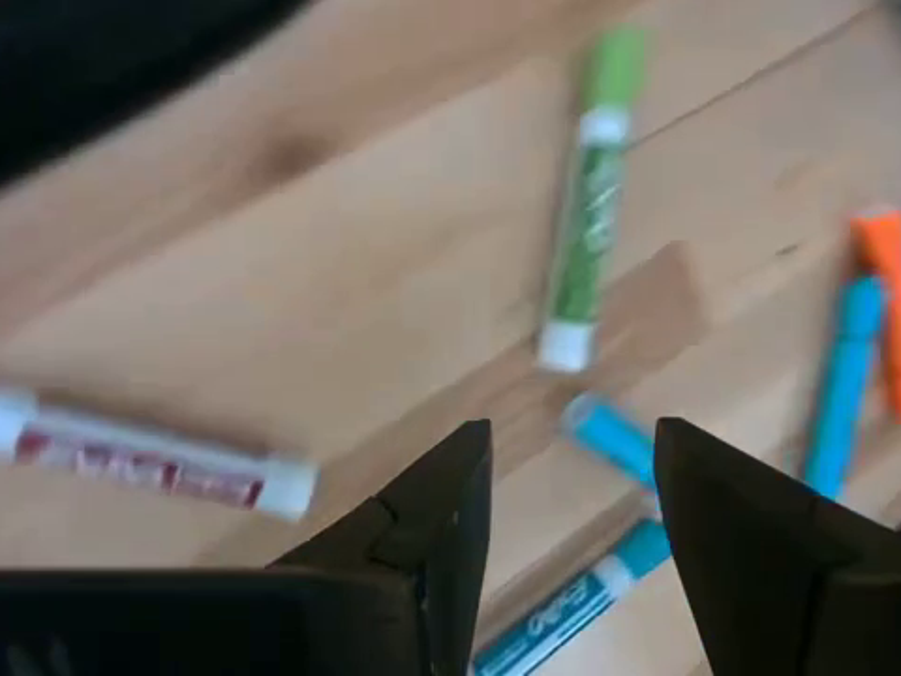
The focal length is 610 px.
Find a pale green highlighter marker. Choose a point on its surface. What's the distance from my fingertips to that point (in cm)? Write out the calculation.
Where the fingertips would meet: at (580, 450), depth ≈ 11.0 cm
Pale green highlighter marker: at (618, 57), depth ≈ 20.6 cm
Forward = object depth − fingertip depth = 20.6 − 11.0 = 9.6 cm
Right of the fingertips ≈ 2.2 cm
Down from the fingertips ≈ -11.6 cm
Distance = √(forward² + right² + down²) = √(9.6² + 2.2² + (-11.6)²) = 15.2 cm
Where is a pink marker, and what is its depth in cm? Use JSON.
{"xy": [4, 425], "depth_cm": 16.1}
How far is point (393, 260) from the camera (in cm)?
20.7
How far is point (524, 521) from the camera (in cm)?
25.3
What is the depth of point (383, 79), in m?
0.193
